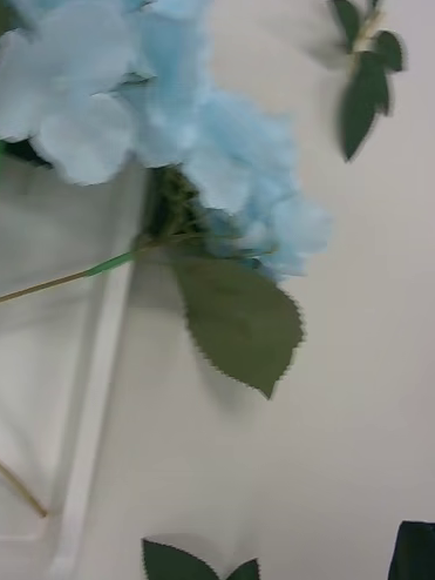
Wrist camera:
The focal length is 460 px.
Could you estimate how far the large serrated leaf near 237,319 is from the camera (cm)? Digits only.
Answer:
30.9
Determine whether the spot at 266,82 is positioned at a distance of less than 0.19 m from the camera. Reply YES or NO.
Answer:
NO
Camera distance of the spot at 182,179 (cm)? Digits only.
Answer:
26.3
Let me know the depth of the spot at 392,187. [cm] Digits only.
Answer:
43.0
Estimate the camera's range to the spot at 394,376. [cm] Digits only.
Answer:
41.9
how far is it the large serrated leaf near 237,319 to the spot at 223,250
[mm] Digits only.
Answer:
51
